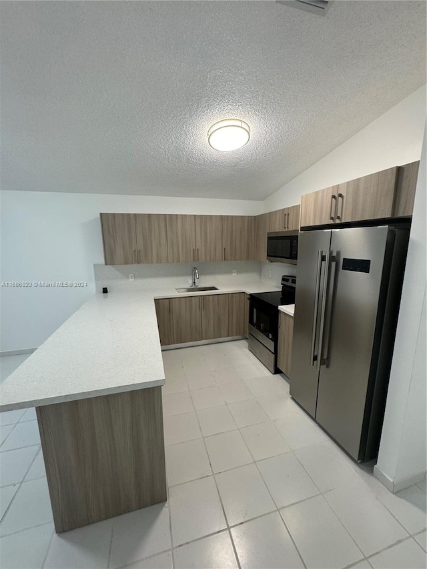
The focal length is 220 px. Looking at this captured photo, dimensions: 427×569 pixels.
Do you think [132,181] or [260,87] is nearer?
[260,87]

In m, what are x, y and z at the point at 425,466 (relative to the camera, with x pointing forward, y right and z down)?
(1.51, 1.45, 1.25)

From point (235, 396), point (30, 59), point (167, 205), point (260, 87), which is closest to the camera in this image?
point (30, 59)

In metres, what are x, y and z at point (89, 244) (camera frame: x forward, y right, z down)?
(3.27, -1.83, -0.59)

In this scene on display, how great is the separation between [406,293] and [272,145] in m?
1.87

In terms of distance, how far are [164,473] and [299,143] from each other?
10.0 feet

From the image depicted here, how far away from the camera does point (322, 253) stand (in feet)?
5.66

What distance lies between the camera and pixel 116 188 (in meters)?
3.05

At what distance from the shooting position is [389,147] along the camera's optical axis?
73.4 inches

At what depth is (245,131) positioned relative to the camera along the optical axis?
1855 millimetres

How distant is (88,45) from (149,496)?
2.68 metres

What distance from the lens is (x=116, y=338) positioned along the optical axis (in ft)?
5.44

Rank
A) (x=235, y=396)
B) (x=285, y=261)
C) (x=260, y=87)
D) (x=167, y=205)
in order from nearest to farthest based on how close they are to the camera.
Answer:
(x=260, y=87) < (x=235, y=396) < (x=285, y=261) < (x=167, y=205)

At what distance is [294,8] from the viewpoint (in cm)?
115

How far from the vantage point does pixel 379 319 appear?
1.41 metres

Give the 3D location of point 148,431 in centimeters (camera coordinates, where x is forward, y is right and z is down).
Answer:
(128, -38, 85)

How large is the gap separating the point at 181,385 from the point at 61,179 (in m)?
2.87

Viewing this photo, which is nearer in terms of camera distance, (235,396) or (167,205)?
(235,396)

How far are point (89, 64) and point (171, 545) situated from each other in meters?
2.80

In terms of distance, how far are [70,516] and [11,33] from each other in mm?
2642

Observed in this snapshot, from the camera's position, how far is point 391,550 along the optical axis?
1136 millimetres

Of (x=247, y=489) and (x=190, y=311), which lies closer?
(x=247, y=489)

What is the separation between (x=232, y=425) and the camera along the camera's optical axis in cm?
196
